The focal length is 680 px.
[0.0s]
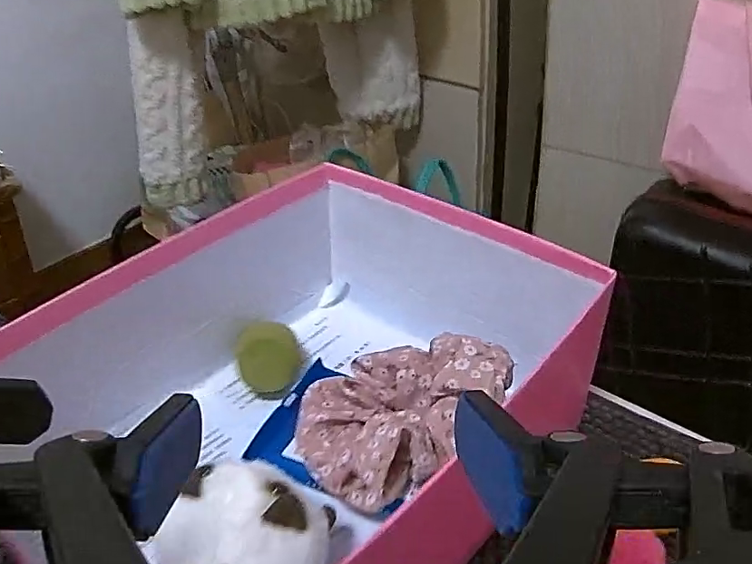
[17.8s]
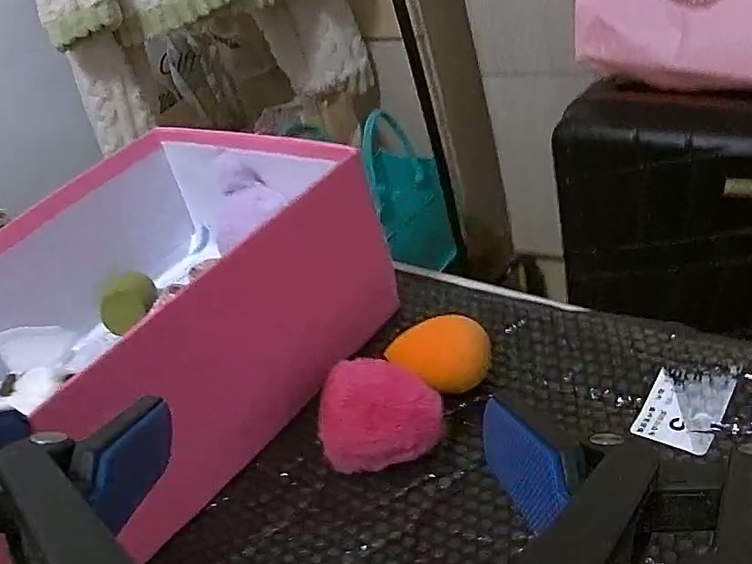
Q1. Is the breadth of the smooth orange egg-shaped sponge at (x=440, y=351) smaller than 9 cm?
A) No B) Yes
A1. B

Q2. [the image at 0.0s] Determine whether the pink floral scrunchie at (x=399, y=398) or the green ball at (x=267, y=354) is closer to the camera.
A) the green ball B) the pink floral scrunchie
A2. B

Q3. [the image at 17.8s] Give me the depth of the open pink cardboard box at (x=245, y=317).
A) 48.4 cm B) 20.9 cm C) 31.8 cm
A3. C

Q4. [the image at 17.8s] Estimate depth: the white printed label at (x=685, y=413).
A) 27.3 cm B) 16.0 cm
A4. A

